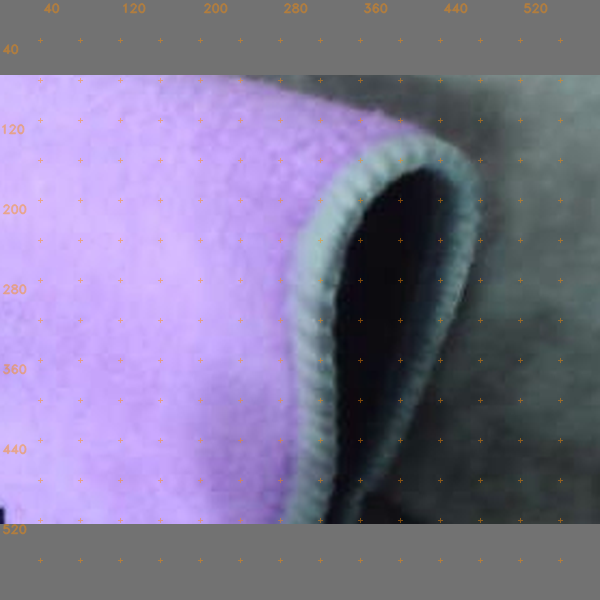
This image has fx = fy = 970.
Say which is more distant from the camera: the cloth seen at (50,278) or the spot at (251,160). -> cloth seen at (50,278)
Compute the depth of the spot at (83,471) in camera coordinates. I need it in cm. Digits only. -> 16.6
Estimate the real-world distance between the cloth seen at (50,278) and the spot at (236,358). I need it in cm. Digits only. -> 5.8
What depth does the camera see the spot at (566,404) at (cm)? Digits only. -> 11.5
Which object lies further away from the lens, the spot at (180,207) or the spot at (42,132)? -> spot at (42,132)
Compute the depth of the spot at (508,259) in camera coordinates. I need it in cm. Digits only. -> 12.2
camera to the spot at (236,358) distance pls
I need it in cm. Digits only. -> 13.6
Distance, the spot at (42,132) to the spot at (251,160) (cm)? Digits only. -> 6.1
